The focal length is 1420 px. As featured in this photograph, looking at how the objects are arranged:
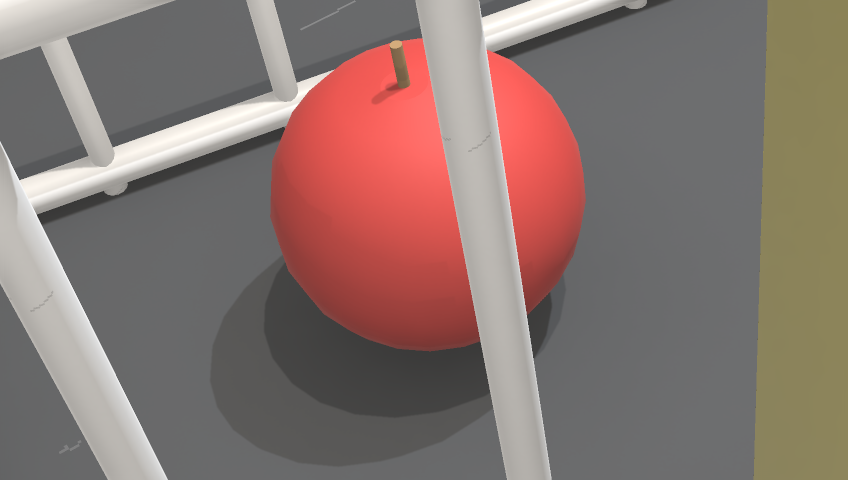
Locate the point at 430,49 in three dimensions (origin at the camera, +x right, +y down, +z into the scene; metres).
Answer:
(0.001, -0.020, 0.147)

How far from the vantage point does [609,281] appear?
32.2 centimetres

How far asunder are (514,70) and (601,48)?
9.1cm

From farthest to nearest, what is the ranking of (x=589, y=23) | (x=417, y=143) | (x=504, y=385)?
(x=589, y=23)
(x=417, y=143)
(x=504, y=385)

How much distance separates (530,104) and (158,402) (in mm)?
107

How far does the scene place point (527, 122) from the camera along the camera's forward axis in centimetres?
28.2

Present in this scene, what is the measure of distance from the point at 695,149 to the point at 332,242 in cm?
11.0

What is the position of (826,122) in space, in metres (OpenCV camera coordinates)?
(0.041, -0.012, 0.144)

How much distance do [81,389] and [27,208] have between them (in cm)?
2.6

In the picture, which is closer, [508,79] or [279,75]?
[508,79]

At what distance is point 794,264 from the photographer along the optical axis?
0.547 feet

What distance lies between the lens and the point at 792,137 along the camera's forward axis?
0.509 ft

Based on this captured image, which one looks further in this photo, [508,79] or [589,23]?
[589,23]

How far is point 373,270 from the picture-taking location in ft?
0.910

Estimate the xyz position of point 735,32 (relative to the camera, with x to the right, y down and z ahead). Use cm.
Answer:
(8.2, -5.5, 37.5)

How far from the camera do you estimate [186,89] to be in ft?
1.289

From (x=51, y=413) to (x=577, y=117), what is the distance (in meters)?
0.148

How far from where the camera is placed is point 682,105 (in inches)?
14.10

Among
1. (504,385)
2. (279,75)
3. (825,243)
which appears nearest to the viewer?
(825,243)

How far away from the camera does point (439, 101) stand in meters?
0.152

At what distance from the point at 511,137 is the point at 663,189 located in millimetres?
73

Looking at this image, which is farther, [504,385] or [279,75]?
[279,75]

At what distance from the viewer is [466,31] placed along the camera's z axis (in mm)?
144
